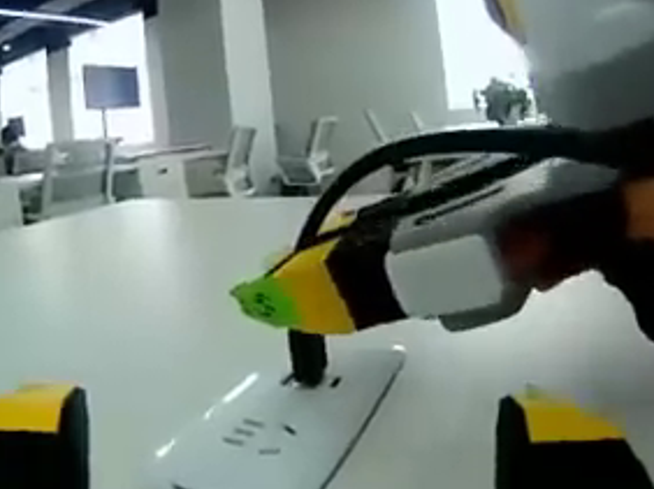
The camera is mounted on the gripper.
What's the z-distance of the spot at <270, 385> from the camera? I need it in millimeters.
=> 210 millimeters.
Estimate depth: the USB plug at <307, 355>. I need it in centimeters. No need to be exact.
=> 20 centimeters.
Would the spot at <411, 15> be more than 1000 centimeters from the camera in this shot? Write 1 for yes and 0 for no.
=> 0
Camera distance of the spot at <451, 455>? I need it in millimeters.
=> 155 millimeters.
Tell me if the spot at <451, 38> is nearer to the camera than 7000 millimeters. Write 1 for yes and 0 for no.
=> 1
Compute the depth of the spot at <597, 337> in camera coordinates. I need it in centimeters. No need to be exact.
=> 21 centimeters.
